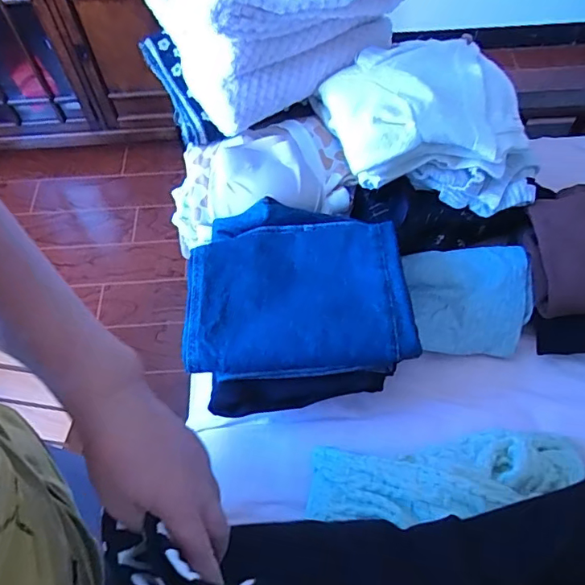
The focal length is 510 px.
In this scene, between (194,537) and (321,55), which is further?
(321,55)

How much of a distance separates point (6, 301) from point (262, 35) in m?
0.473

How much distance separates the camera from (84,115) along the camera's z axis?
1716mm

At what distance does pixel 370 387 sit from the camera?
25.07 inches

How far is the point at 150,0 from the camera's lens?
2.456ft

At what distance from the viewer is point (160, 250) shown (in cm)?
161.2

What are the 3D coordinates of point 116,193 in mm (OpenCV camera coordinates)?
(-619, -348, 1814)

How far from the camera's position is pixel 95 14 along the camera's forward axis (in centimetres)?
143.8

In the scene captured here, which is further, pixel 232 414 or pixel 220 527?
pixel 232 414

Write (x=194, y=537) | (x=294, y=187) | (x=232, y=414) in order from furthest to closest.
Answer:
(x=294, y=187)
(x=232, y=414)
(x=194, y=537)

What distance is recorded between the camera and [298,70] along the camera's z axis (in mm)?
717

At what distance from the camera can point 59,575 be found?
11.54 inches

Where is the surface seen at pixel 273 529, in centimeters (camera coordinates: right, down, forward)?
(-1.7, 21.4, 46.2)

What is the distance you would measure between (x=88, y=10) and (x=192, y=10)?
0.960m

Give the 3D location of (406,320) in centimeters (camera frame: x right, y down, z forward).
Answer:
(13.5, 3.3, 60.2)

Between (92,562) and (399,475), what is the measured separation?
0.338 metres

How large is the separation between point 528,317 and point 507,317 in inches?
1.27

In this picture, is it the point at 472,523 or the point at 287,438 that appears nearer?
the point at 472,523

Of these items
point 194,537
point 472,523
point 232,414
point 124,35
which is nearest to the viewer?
point 194,537

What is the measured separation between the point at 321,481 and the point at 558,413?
34.9 cm

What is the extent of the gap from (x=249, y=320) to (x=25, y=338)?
0.315 metres

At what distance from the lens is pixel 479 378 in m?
0.726

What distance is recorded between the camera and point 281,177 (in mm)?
708
